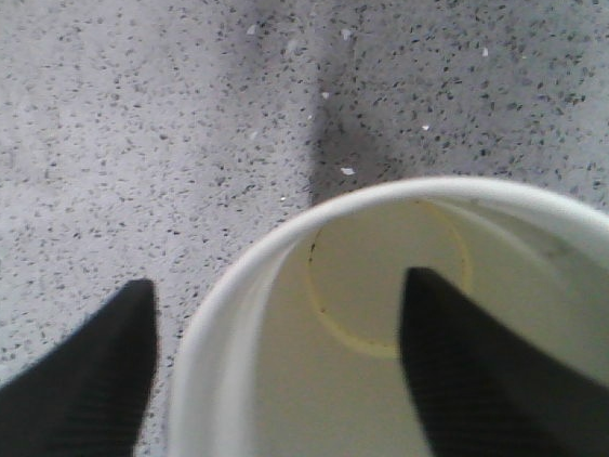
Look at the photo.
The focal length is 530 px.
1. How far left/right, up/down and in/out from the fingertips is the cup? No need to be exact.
Right: 3mm; down: 43mm; forward: 29mm
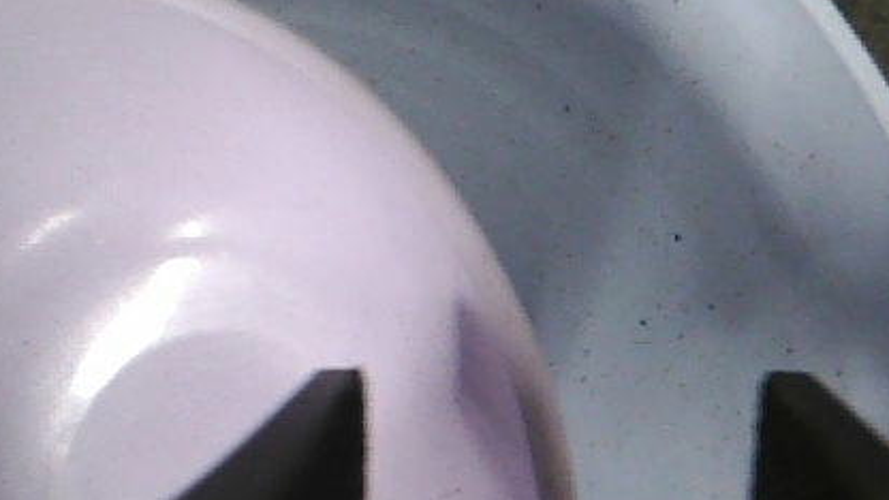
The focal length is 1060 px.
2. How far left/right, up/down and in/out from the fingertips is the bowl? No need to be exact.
Left: 59mm; up: 12mm; forward: 41mm
